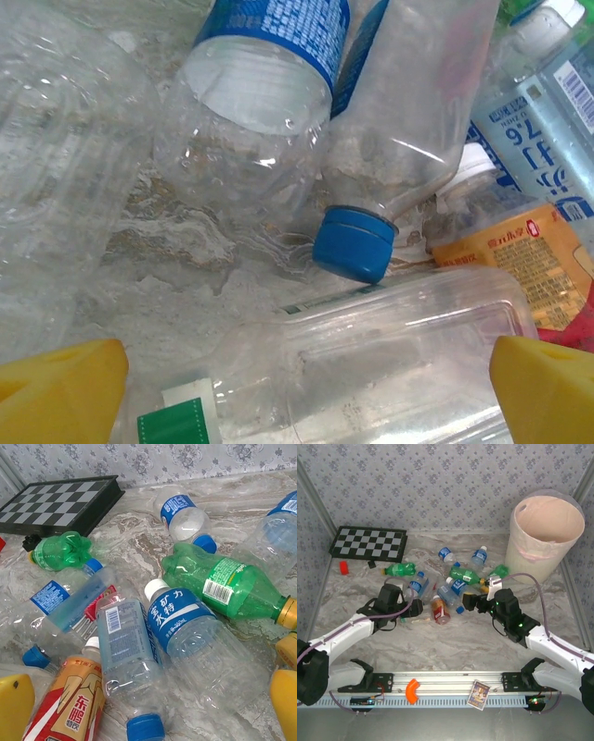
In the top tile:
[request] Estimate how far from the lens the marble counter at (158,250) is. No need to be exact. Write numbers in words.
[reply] fifteen centimetres
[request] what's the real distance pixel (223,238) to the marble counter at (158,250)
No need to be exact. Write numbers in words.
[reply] three centimetres
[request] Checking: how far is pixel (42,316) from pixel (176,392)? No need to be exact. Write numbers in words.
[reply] six centimetres
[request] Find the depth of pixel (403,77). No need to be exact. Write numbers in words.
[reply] fourteen centimetres
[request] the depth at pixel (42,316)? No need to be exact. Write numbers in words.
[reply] thirteen centimetres
